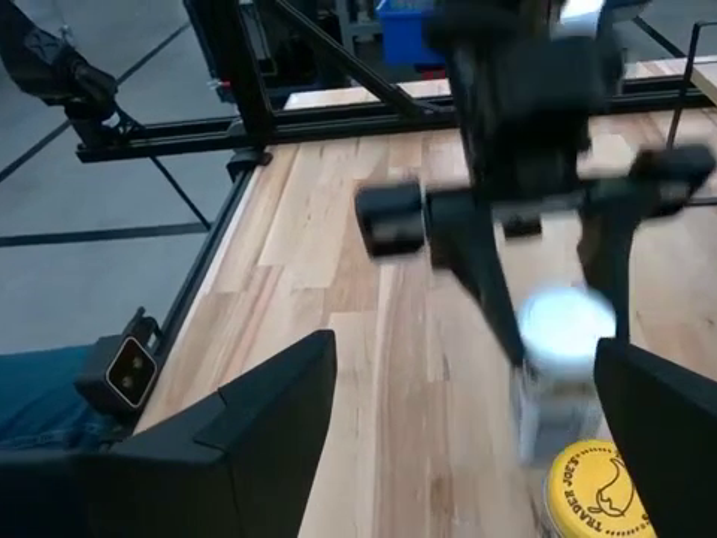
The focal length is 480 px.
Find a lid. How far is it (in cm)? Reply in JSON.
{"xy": [565, 316], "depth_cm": 22.4}
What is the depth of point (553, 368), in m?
0.218
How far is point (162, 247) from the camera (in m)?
1.867
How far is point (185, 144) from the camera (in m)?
0.713
